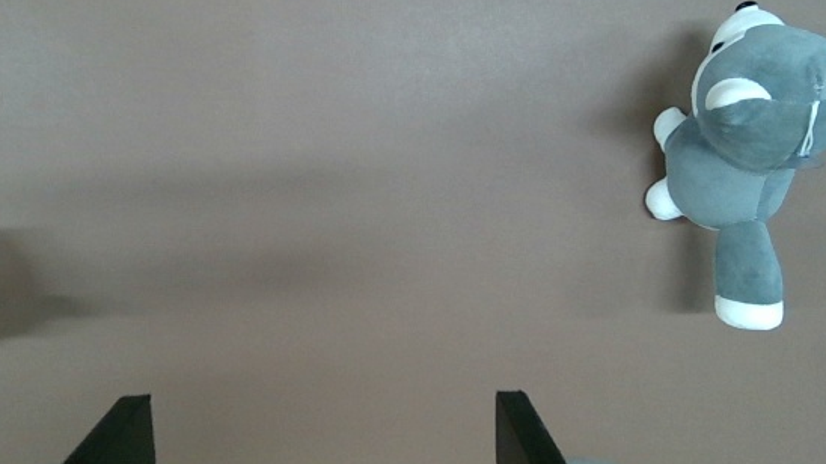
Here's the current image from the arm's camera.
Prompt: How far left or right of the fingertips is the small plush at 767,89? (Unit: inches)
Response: 12.4 inches right

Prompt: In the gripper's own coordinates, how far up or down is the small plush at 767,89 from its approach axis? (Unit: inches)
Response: 4.1 inches up

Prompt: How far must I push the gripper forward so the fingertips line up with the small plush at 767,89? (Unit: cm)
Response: 27.7 centimetres

